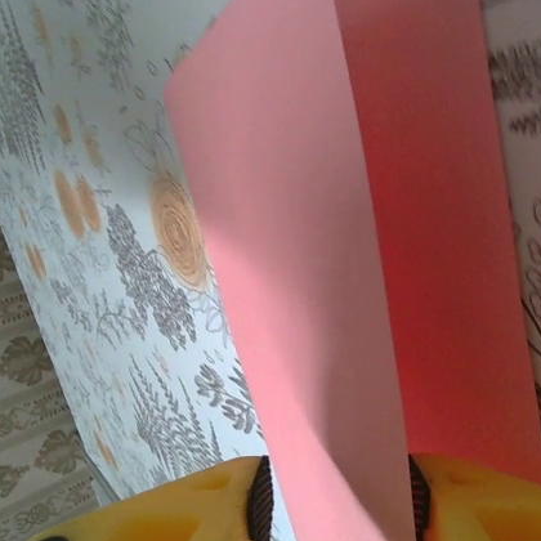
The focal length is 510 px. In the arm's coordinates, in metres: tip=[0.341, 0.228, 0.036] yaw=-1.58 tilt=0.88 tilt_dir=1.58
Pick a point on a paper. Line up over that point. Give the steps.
Paper: pixel (412, 31)
Going straight down, the gripper lands at: (422, 420)
Error right in the picture ≈ -0.008 m
Error up in the picture ≈ 0.074 m
Picture right, in the arm's axes = (cos(yaw), sin(yaw)) = (cos(-1.58), sin(-1.58)) = (-0.009, -1.000)
Picture up, in the arm's axes = (-sin(yaw), cos(yaw)) = (1.000, -0.009)
Move = error right × picture right + error up × picture up = -0.008 × (-0.009, -1.000) + 0.074 × (1.000, -0.009) = (0.074, 0.007) m
Target = tip + move = (0.341, 0.228) + (0.074, 0.007) = (0.415, 0.235) m
Length of the move = √(0.074² + 0.007²) = 0.074 m
Already lined up (within 0.02 m)? 0.074 ≥ 0.02, so no
